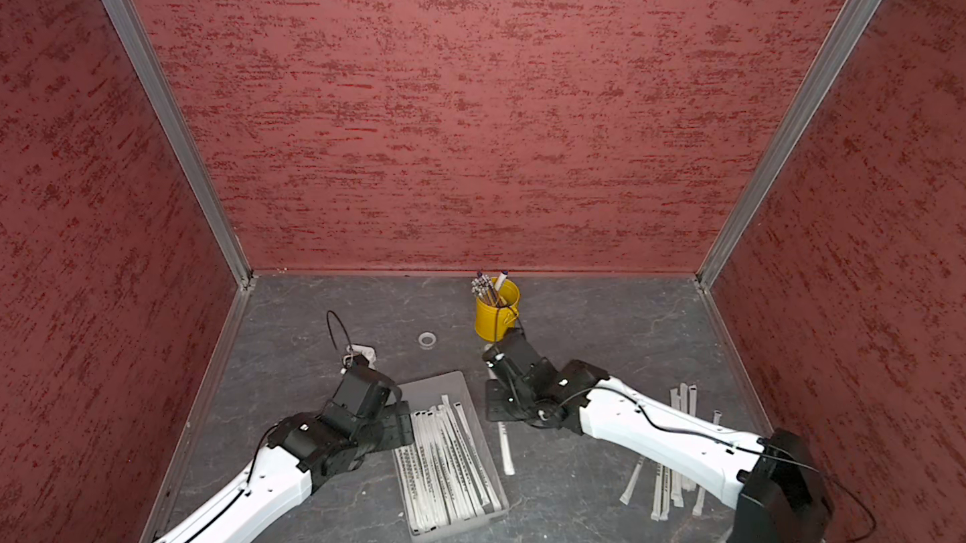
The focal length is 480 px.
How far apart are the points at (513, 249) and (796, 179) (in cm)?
59.4
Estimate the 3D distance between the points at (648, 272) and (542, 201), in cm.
38.4
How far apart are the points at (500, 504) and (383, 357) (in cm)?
40.3
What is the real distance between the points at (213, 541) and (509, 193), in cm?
86.6
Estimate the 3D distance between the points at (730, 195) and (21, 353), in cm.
130.4
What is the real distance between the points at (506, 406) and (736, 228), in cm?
78.6
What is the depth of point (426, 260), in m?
1.245
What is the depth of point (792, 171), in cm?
97.2
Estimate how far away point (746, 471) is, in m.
0.454
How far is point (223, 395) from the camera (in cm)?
101.5
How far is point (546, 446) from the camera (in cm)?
94.6
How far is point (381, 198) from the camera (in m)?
1.089
